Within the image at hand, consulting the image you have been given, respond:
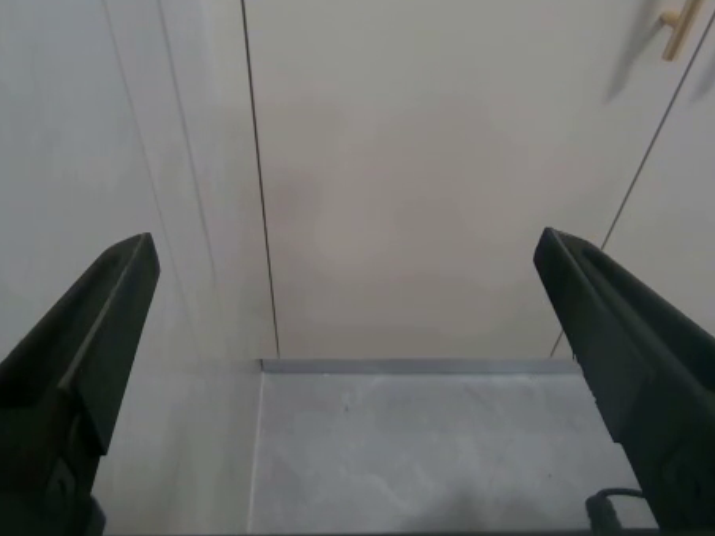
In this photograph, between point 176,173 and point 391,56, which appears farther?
point 391,56

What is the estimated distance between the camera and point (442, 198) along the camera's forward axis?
557 millimetres

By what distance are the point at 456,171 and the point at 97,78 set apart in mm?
377

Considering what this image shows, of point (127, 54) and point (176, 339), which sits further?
point (176, 339)

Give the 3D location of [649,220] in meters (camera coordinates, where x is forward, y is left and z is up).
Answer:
(0.603, -0.325, 0.053)

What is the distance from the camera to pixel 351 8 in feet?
1.339

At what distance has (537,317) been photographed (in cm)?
71.1

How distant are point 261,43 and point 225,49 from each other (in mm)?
31

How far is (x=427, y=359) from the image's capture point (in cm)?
77.4

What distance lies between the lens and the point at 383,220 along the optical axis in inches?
22.51

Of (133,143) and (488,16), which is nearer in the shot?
(133,143)

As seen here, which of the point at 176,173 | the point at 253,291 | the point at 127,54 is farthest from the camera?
the point at 253,291

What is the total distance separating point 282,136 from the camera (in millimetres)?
485

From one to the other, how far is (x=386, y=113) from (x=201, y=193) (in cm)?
19.0

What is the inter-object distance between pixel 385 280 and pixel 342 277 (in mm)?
53

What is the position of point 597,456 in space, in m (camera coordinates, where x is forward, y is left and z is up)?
(0.778, -0.348, -0.275)

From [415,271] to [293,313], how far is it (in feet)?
0.552

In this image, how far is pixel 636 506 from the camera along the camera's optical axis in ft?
2.407

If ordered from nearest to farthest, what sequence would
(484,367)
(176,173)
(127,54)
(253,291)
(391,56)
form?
(127,54)
(176,173)
(391,56)
(253,291)
(484,367)

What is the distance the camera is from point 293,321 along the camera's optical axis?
68.7 centimetres

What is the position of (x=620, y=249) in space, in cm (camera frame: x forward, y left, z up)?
(63.3, -30.9, 2.3)

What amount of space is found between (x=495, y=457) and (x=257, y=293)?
430 mm

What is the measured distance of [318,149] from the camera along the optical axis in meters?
0.499
